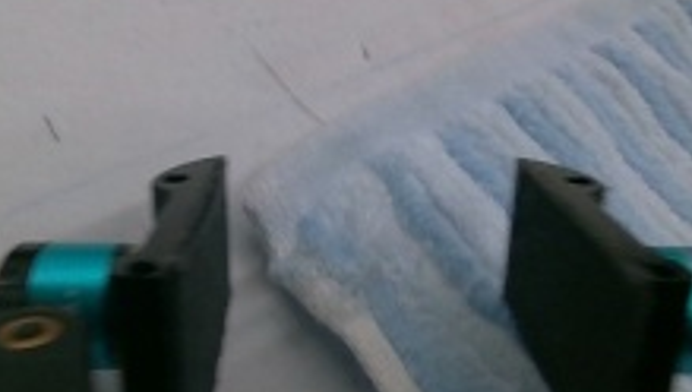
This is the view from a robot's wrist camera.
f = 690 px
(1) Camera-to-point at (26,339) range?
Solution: It's 6.5 centimeters away.
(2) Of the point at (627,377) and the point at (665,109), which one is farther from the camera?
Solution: The farther one is the point at (665,109).
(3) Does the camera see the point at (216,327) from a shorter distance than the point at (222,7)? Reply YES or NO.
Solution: YES
